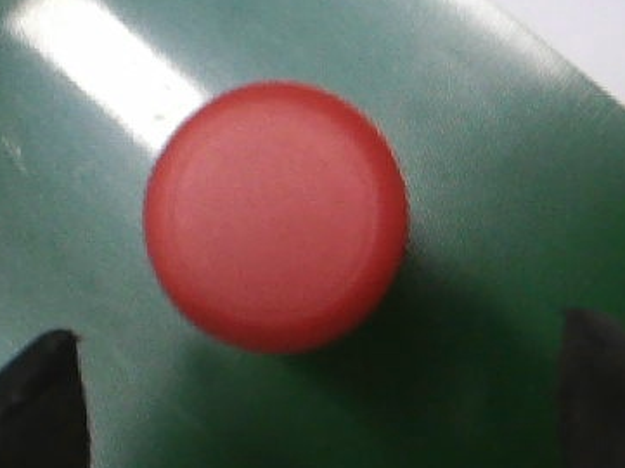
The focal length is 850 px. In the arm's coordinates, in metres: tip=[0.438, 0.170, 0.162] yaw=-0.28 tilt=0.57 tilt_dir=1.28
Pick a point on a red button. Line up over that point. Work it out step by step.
Red button: pixel (276, 212)
Spot straight below the gripper: (330, 367)
Offset right in the image ≈ -0.007 m
Offset up in the image ≈ 0.023 m
Image right, in the arm's axes = (cos(yaw), sin(yaw)) = (cos(-0.28), sin(-0.28)) = (0.961, -0.276)
Image up, in the arm's axes = (-sin(yaw), cos(yaw)) = (0.276, 0.961)
Move = offset right · image right + offset up · image up = -0.007 · (0.961, -0.276) + 0.023 · (0.276, 0.961) = (0.000, 0.024) m
Goal = tip + move = (0.438, 0.170) + (0.000, 0.024) = (0.438, 0.194) m
Length of the move = √(0.000² + 0.024²) = 0.024 m
Lined up already (within 0.02 m)? 0.024 ≥ 0.02, so no
